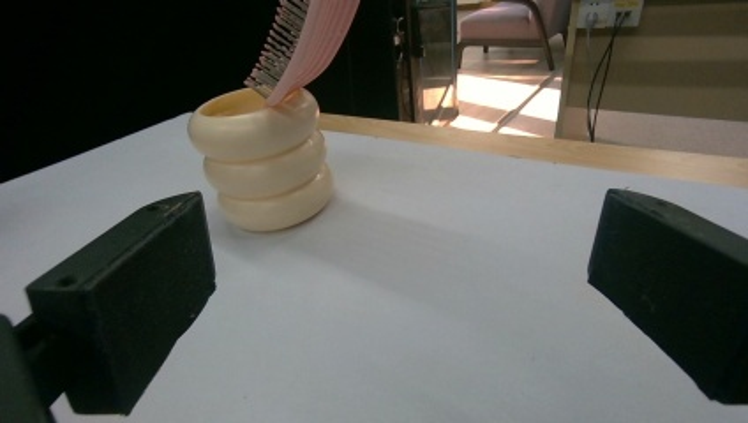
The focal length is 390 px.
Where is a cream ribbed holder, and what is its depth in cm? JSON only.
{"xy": [260, 141], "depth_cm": 27.4}
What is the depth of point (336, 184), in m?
0.378
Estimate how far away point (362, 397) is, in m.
0.187
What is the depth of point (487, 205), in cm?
31.1
